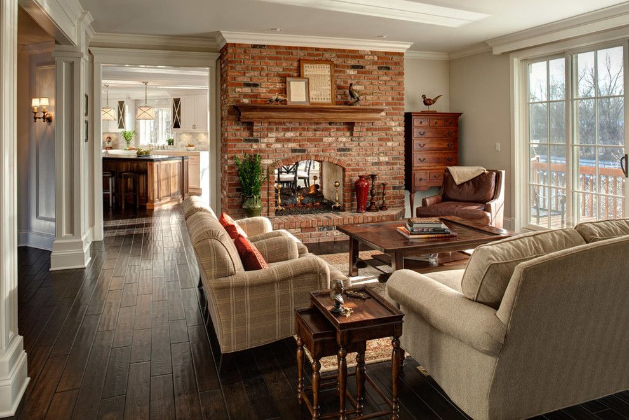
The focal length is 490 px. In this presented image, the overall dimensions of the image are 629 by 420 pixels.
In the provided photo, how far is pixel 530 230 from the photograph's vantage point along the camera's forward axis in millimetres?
6480

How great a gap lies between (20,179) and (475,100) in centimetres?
621

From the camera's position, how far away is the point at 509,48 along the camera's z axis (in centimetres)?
636

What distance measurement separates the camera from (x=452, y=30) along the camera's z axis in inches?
235

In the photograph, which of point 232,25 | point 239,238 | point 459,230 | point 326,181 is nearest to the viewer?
point 239,238

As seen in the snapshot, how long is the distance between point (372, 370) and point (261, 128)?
4158mm

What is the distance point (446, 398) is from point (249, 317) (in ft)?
3.67

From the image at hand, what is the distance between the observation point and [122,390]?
2488 mm

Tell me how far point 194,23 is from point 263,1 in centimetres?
115

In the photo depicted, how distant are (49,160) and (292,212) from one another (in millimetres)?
3021

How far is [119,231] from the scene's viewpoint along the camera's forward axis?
6.86 metres

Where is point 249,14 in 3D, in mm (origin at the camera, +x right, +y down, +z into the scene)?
(-682, -2046, 5117)

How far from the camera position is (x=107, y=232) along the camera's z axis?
680 centimetres

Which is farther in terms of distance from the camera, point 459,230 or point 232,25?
point 232,25

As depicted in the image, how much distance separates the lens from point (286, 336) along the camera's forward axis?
2.89 metres

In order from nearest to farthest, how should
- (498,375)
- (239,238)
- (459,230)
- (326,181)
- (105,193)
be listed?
(498,375)
(239,238)
(459,230)
(326,181)
(105,193)

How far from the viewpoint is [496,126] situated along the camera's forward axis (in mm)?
6828

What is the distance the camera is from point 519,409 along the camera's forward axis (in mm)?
1998

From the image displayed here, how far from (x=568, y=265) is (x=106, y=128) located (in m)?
13.1

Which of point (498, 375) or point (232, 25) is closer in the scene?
point (498, 375)

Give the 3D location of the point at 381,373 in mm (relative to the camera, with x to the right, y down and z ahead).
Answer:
(363, 887, 2648)

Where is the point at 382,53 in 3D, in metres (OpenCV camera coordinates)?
(0.93, -2.15, 6.70)

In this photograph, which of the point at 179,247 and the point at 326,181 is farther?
the point at 326,181
